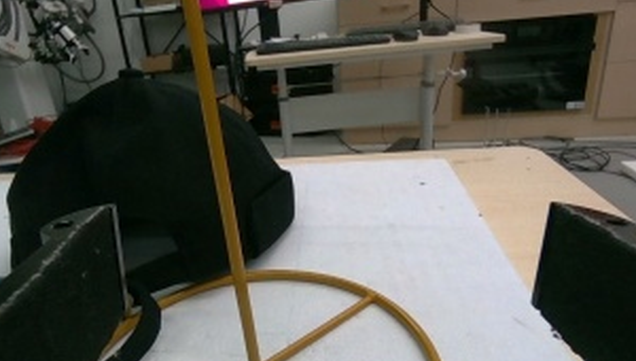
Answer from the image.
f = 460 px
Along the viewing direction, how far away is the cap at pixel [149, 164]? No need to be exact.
Around 0.26 m.
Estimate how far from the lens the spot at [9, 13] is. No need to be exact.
Around 2.53 m.
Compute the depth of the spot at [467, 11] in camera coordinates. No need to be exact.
Around 2.41 m.
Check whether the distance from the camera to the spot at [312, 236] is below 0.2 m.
No.
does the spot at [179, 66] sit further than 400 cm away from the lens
No.
